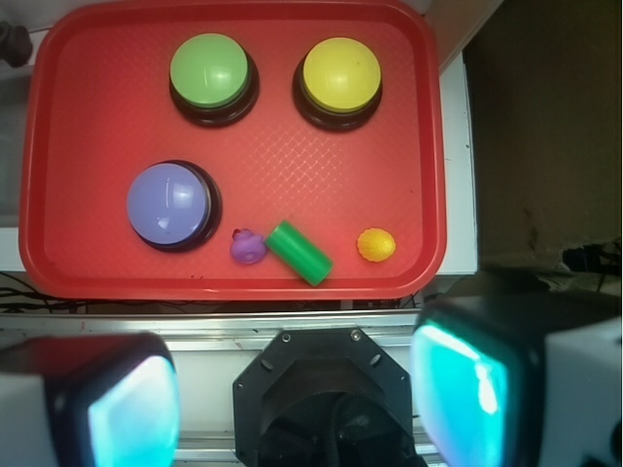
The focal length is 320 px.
> Find the distance between the cylinder seen at (x=301, y=253) and the camera. Answer "none" if you can't see it.
11.1 inches.
> How much distance separates the camera from pixel (x=299, y=276)?
12.0 inches.
> I need to know: is pixel (x=399, y=86) over 20 inches from the camera? (Y/N)
N.
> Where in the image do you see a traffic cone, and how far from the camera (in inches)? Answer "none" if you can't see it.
none
